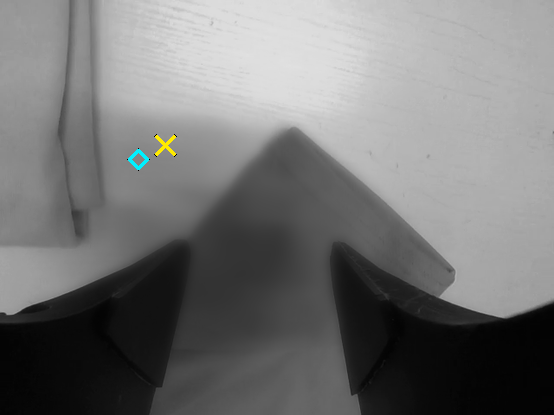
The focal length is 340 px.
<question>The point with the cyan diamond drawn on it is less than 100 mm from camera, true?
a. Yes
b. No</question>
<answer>b</answer>
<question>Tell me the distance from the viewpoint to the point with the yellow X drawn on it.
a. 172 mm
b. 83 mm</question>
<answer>a</answer>
